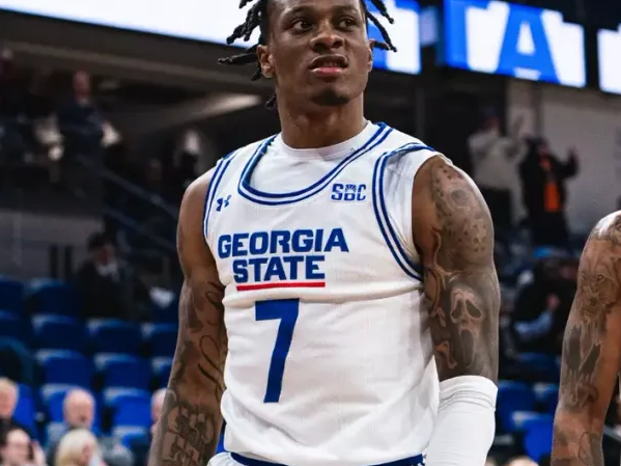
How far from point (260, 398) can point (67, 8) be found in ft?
42.1

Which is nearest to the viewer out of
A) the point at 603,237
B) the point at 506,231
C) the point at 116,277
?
the point at 603,237

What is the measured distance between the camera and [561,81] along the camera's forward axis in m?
19.7

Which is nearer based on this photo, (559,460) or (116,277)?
(559,460)

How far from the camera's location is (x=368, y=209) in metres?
3.89

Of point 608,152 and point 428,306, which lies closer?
point 428,306

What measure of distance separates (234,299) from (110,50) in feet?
53.5

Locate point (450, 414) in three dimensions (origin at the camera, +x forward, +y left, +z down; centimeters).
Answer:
(367, -29, 38)

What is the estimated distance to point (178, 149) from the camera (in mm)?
19114

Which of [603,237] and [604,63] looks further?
[604,63]

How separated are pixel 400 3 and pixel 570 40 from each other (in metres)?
2.41

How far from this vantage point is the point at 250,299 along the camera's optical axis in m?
3.99

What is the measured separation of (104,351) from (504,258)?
17.9 ft

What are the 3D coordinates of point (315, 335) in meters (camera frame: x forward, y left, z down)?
(3.86, -0.01, 0.22)

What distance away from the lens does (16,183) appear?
14376 millimetres

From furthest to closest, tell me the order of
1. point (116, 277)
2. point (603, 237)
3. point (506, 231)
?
point (506, 231), point (116, 277), point (603, 237)

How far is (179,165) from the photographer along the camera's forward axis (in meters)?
17.0

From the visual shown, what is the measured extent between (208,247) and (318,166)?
346mm

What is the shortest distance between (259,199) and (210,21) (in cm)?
1345

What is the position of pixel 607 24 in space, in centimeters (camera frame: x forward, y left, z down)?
(2009, -340, -239)

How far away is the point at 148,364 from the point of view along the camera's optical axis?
45.4ft

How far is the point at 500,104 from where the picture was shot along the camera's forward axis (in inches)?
858

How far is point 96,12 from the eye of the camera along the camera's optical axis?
54.3ft
